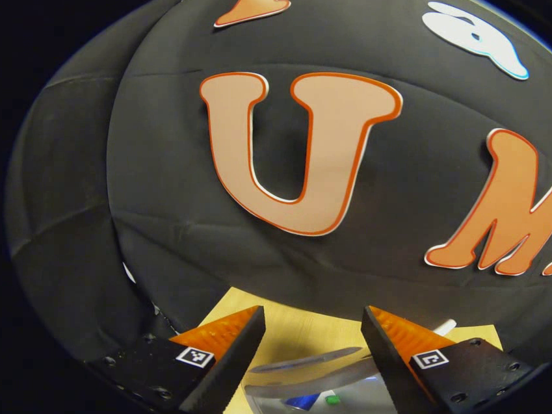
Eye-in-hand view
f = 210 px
Operator: Point (x=253, y=179) is how far from the camera? Give it in inches. Digits only.
Robot: 14.4
Operator: Distance of point (x=415, y=193) from the lens? Give it in inches. Digits only.
Robot: 10.7
Operator: Tell me whether point (x=476, y=294) is closer to the camera than point (x=461, y=195).
Robot: No
Operator: Estimate how far from the lens point (x=166, y=108) is. Give it in inches. Digits only.
Robot: 14.4
Operator: What distance separates point (x=351, y=219) from the camera? Give it in inches. Digits only.
Robot: 13.3
Operator: Guess how far point (x=325, y=190) is from the lens. Give it in inches. Digits only.
Robot: 12.4
Operator: What is the direct line distance between point (x=166, y=108) and point (x=325, y=190)? Give it in inches. Digits only.
Robot: 15.5
